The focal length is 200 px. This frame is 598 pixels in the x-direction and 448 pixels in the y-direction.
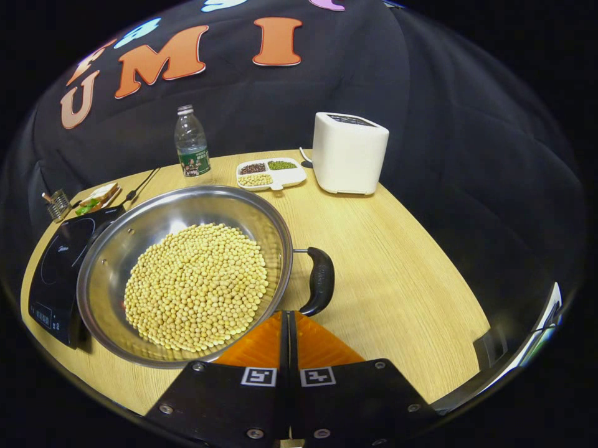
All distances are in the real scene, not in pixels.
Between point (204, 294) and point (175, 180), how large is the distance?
0.413 metres

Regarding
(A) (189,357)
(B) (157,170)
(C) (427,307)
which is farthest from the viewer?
(B) (157,170)

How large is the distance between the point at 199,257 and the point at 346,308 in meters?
0.202

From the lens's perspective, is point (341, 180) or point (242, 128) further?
point (242, 128)

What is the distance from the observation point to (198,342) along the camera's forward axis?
5.90 inches

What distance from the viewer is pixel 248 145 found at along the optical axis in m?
0.643

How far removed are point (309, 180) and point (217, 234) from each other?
0.253m

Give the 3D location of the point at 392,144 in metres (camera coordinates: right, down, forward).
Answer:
(0.365, -0.351, 0.658)

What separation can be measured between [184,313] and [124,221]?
0.200 metres

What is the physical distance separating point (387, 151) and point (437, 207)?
12.52 inches

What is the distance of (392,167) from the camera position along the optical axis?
0.722 metres

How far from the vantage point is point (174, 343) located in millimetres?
143

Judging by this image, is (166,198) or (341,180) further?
(341,180)

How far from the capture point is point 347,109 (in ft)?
1.978

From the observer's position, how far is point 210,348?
0.148 metres

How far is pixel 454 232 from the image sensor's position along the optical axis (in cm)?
60.1

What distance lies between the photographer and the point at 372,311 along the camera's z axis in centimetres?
19.6

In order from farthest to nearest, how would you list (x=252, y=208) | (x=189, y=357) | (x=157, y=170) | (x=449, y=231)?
(x=449, y=231)
(x=157, y=170)
(x=252, y=208)
(x=189, y=357)

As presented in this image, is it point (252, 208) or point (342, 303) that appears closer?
point (342, 303)

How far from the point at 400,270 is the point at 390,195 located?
0.225m

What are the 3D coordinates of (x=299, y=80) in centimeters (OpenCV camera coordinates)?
(1.2, -55.5, 51.2)

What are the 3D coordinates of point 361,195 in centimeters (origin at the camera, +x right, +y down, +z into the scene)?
(13.1, -6.7, 39.9)

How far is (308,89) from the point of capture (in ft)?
1.772
